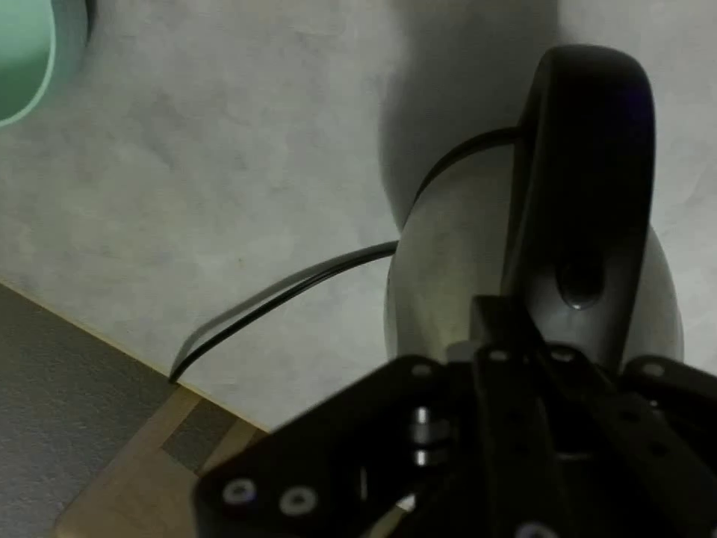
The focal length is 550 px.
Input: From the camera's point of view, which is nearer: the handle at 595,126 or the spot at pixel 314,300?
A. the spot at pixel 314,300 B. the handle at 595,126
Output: B.
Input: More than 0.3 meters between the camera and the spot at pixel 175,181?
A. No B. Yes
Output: B.
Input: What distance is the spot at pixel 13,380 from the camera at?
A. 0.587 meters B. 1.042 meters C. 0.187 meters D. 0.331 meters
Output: A.
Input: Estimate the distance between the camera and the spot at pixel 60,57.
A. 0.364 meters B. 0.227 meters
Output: A.
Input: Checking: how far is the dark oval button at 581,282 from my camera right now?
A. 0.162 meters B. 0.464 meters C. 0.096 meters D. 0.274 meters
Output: A.
